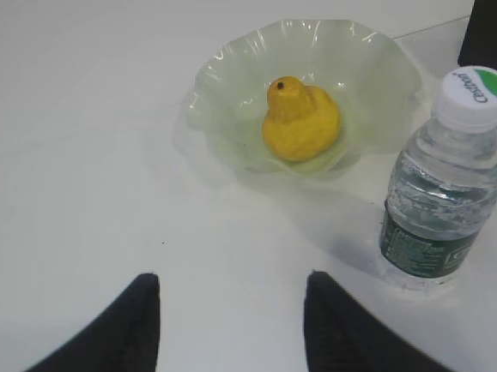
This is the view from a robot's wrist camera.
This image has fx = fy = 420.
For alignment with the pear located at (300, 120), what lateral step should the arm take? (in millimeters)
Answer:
Right 64 mm.
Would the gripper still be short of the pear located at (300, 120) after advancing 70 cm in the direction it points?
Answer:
No.
